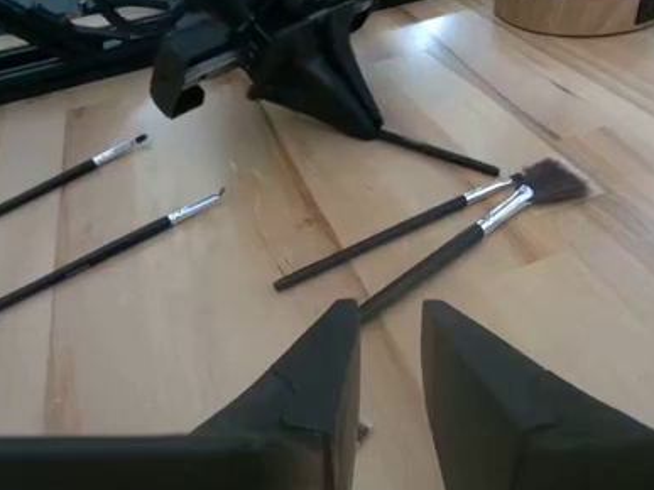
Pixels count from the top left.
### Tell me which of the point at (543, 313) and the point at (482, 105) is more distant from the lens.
point at (482, 105)

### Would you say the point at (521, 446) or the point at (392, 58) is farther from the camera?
point at (392, 58)

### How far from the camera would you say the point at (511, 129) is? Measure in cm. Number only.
32.2

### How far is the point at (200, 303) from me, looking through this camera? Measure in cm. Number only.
24.9

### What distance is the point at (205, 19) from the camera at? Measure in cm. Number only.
31.3

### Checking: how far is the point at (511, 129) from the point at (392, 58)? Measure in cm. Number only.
13.1

